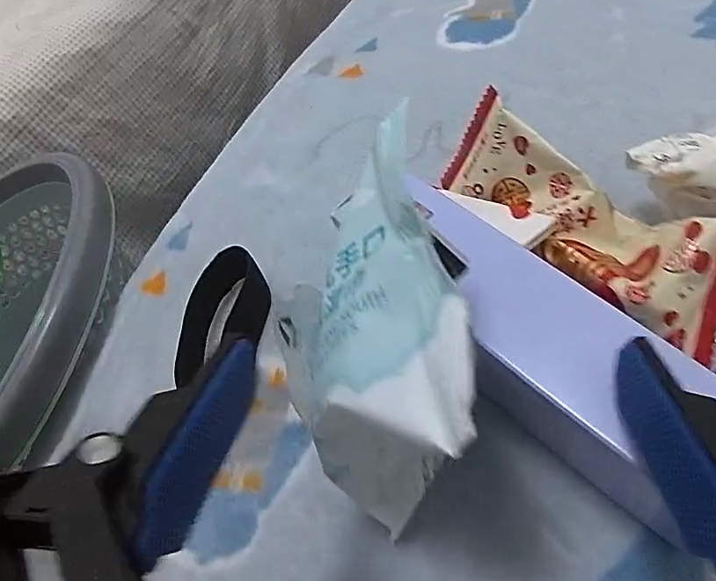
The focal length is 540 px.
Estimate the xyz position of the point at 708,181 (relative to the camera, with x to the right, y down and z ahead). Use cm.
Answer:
(9.5, -2.7, 12.3)

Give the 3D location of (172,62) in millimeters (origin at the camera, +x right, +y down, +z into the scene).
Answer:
(-210, -238, 530)

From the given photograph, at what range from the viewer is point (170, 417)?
3.50 inches

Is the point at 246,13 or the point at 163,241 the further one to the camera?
the point at 246,13

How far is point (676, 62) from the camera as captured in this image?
0.231 m

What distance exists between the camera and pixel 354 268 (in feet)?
0.368

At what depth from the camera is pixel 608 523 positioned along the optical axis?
13.8 cm

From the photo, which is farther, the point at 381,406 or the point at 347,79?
the point at 347,79

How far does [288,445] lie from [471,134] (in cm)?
13.4

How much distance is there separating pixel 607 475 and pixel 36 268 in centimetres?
44.7

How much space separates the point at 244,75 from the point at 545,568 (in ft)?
2.025

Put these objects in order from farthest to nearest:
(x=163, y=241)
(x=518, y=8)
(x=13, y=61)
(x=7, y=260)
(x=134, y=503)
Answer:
1. (x=13, y=61)
2. (x=7, y=260)
3. (x=518, y=8)
4. (x=163, y=241)
5. (x=134, y=503)

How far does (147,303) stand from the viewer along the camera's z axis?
254 mm

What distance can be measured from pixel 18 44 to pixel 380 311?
56.6cm

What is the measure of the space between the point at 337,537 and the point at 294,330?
0.280 ft

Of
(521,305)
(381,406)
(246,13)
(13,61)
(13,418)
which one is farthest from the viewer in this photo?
(246,13)

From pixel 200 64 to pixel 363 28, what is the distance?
0.961 ft

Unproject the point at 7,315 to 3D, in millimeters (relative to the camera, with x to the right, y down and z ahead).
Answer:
(-314, 36, 409)

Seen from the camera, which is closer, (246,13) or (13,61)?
(13,61)

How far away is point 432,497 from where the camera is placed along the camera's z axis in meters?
0.162

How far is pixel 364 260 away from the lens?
0.110m

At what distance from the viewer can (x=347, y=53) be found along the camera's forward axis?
0.328 meters

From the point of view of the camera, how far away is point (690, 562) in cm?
12.1
